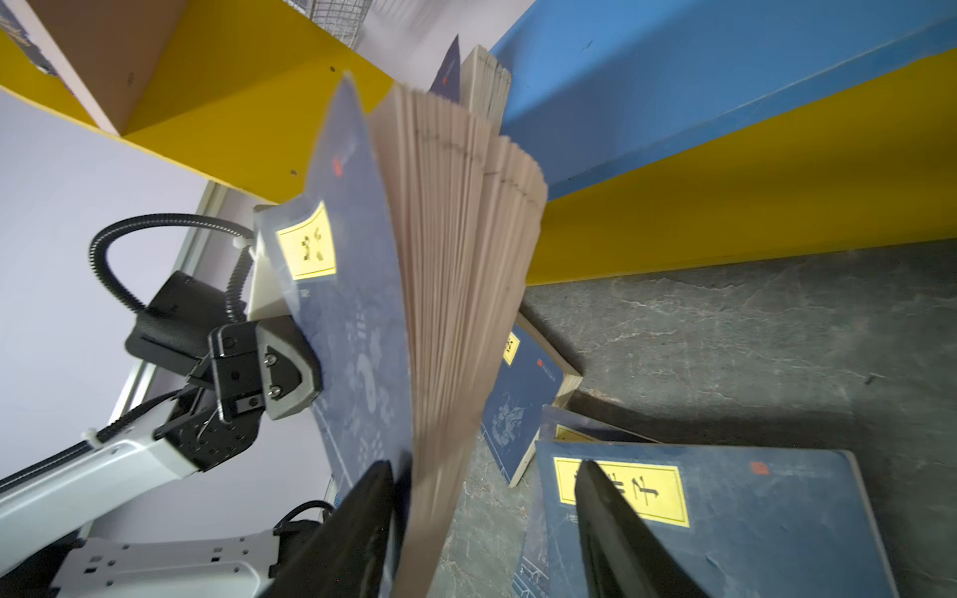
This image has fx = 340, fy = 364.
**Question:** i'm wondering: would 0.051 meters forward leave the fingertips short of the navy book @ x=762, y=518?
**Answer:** no

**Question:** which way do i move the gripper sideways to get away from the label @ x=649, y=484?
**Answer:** left

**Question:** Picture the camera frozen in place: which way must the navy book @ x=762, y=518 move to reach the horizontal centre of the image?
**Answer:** left

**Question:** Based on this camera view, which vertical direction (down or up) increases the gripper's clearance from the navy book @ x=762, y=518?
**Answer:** up

